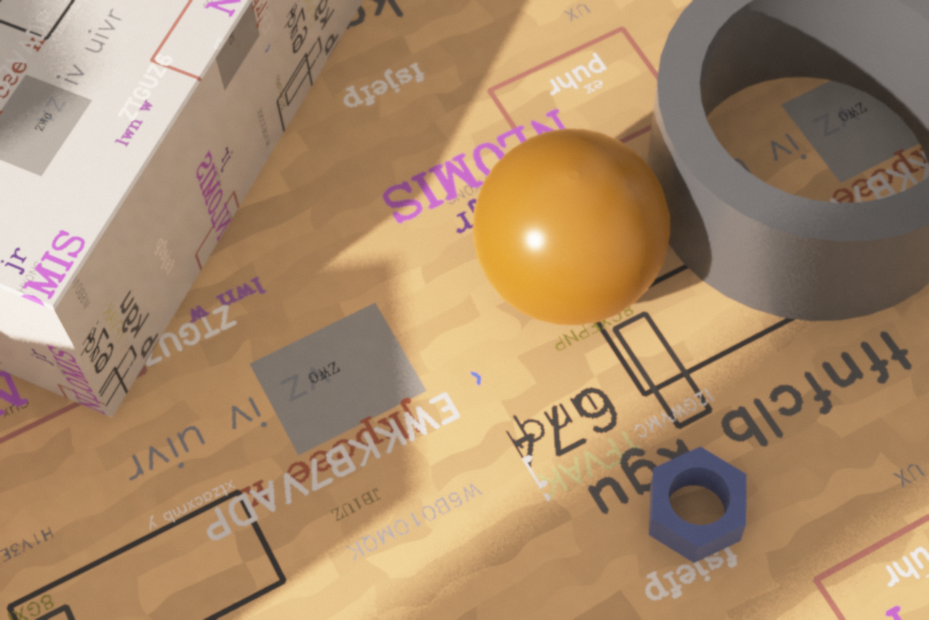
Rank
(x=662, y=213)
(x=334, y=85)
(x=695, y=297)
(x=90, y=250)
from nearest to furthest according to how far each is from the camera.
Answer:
(x=90, y=250)
(x=662, y=213)
(x=695, y=297)
(x=334, y=85)

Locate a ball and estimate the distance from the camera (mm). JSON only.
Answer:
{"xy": [571, 226], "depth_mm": 457}

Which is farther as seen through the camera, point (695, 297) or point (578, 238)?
point (695, 297)

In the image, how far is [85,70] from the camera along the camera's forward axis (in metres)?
0.466

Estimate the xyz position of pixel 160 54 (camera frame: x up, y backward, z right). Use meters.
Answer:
(0.071, -0.467, -0.085)

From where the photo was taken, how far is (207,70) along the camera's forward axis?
1.528ft

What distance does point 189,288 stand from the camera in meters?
0.511

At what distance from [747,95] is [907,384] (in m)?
0.109

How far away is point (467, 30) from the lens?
55.4cm

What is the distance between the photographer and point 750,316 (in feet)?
1.648

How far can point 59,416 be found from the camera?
1.622ft

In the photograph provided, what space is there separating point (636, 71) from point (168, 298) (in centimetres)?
16.8

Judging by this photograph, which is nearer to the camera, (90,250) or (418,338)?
(90,250)

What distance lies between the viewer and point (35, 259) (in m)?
0.438

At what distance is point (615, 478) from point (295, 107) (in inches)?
6.30

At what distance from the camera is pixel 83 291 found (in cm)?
44.4

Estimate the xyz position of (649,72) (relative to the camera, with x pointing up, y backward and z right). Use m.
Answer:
(0.077, -0.544, 0.060)
